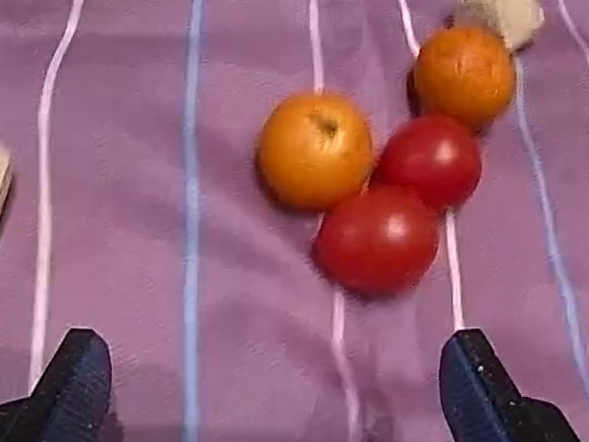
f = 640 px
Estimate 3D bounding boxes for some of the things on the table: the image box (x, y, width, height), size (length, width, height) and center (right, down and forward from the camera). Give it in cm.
1. red tomato: [312, 185, 128, 112]; [3.1, 2.6, 2.4]; [2.2, 0.7, 18.2] cm

